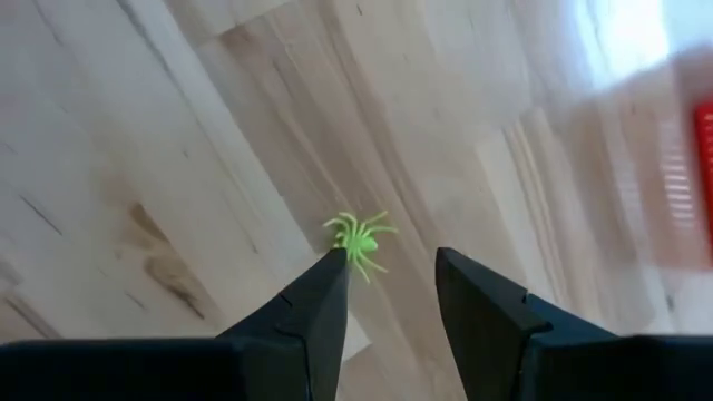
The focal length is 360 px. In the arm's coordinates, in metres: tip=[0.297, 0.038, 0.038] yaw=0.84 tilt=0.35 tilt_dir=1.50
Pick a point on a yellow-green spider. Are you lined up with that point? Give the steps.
Yellow-green spider: pixel (354, 233)
Where the gripper would land: (354, 226)
Gap right in the image ≈ 0.000 m
Gap up in the image ≈ -0.003 m
Image right, in the arm's axes = (cos(yaw), sin(yaw)) = (cos(0.84), sin(0.84)) = (0.667, 0.745)
Image up, in the arm's axes = (-sin(yaw), cos(yaw)) = (-0.745, 0.667)
Move = gap right * image right + gap up * image up = 0.000 * (0.667, 0.745) + (-0.003) * (-0.745, 0.667) = (0.002, -0.002) m
New position = tip + move = (0.297, 0.038) + (0.002, -0.002) = (0.299, 0.036) m
Distance to move = sqrt(0.002^2 + (-0.002)^2) = 0.003 m
Lined up (within 0.02 m)? 0.003 < 0.02, so yes
